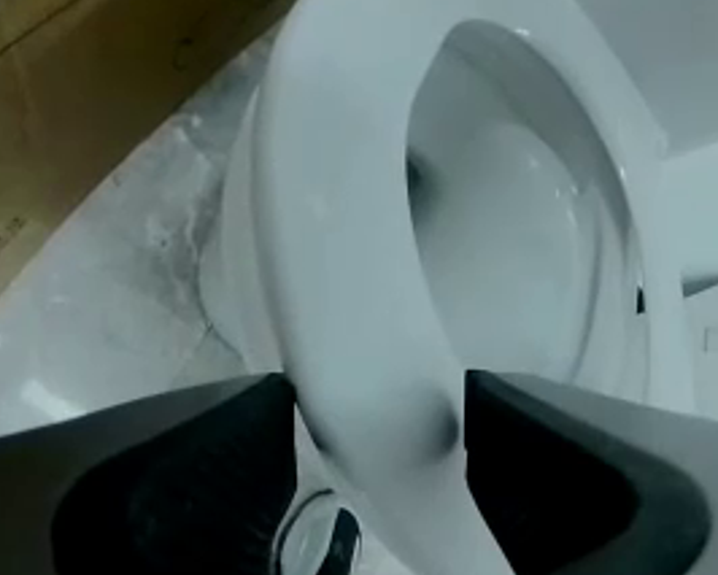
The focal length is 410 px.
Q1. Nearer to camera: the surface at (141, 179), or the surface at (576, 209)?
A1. the surface at (576, 209)

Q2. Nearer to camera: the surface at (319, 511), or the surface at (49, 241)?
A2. the surface at (49, 241)

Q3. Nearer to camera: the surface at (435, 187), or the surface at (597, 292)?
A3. the surface at (597, 292)

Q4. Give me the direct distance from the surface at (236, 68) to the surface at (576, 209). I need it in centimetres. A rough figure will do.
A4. 52 centimeters

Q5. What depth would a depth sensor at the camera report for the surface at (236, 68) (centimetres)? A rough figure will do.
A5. 55 centimeters

